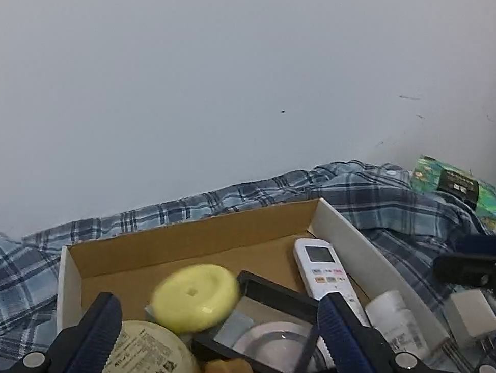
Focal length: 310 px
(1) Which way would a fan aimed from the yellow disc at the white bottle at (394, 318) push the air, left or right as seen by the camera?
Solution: Right.
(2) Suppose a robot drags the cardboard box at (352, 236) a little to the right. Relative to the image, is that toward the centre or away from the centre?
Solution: Away from the centre.
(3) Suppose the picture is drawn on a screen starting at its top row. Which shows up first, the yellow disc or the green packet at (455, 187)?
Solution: The green packet.
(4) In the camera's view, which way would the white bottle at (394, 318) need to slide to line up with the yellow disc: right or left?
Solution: Left.
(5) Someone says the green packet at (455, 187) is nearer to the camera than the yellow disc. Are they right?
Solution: No.
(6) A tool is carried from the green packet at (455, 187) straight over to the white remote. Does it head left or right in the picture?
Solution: Left.
